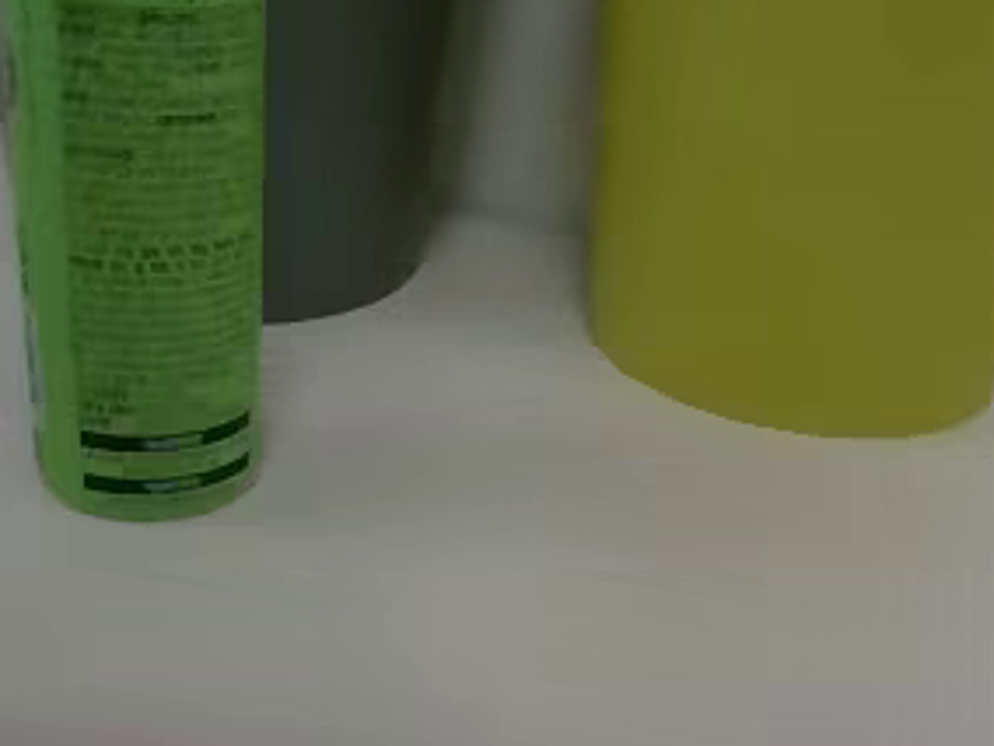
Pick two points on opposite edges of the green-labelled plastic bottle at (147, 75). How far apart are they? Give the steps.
Real span ≈ 6.0 cm
Edge pixels: (5, 75), (260, 75)
Span in the image = 260 - 5 = 255 px
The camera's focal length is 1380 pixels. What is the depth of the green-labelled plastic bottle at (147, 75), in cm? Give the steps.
Depth = focal length · real span / span in the image = 1380 · 6.0 / 255 = 32.5 cm
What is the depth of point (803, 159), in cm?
42.1
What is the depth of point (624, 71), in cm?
45.2
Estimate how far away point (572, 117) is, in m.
0.602
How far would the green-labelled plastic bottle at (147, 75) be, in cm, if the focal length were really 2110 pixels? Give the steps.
Depth = focal length · real span / span in the image = 2110 · 6.0 / 255 = 49.6 cm
